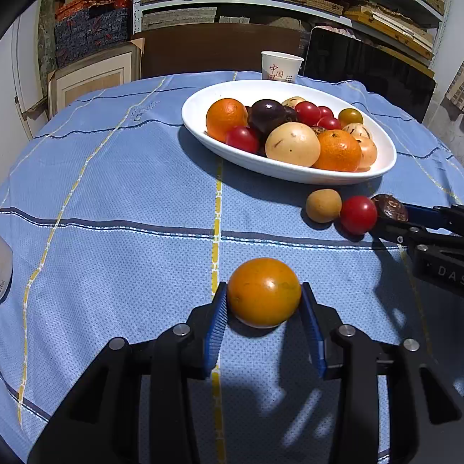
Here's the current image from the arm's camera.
Q1. I'm curious how wide the smooth orange-yellow round fruit at 263,289 is.
A1. 3.6 cm

Q2. how far the smooth orange-yellow round fruit at 263,289 from the white oval plate at 247,92
A2. 30.2 cm

Q3. What is the depth value of the white paper cup at 279,66?
A3. 27.5 cm

Q4. Depth comparison between the smooth orange-yellow round fruit at 263,289 and the white oval plate: which is farther?
A4. the white oval plate

